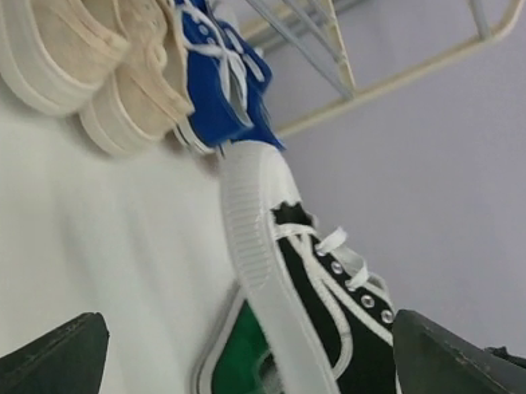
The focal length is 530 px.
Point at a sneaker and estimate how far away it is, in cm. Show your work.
Pixel: (322, 310)
Edge pixels: (262, 328), (383, 283)
Apparent size = √((383 - 262)² + (328 - 283)²) = 129 px
Actual size ≈ 8.6 cm
Distance from the camera = focal length · actual size / apparent size = 530 · 8.6 / 129 = 35.3 cm
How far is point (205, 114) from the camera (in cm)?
57.8
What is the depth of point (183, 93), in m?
0.497
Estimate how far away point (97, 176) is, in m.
0.499
